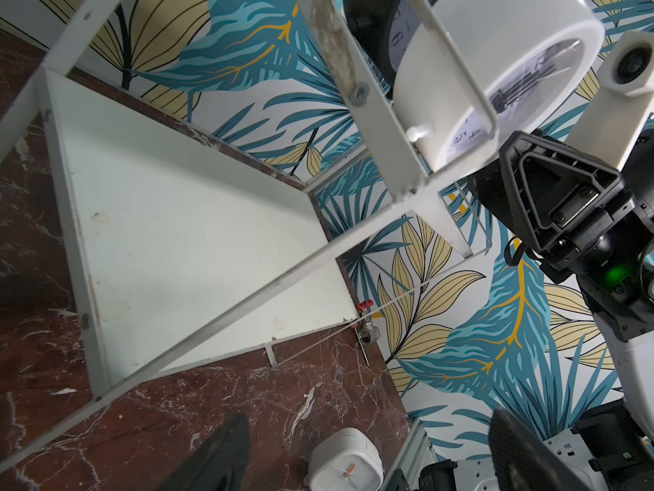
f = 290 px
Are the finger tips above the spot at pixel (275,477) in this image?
yes
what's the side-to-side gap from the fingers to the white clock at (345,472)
left 33 mm
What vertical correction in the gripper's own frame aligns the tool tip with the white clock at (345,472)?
down 343 mm
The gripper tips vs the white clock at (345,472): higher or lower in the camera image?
higher
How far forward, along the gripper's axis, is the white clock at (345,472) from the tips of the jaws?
about 171 mm
